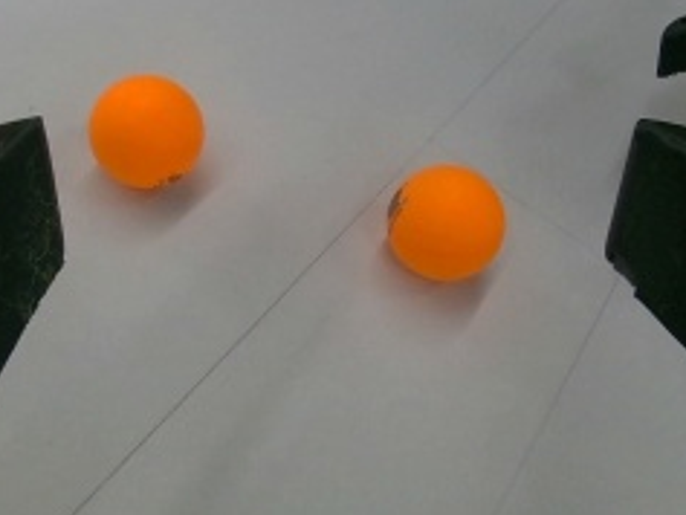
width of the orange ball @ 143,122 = 38 mm.
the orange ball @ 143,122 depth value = 205 mm.
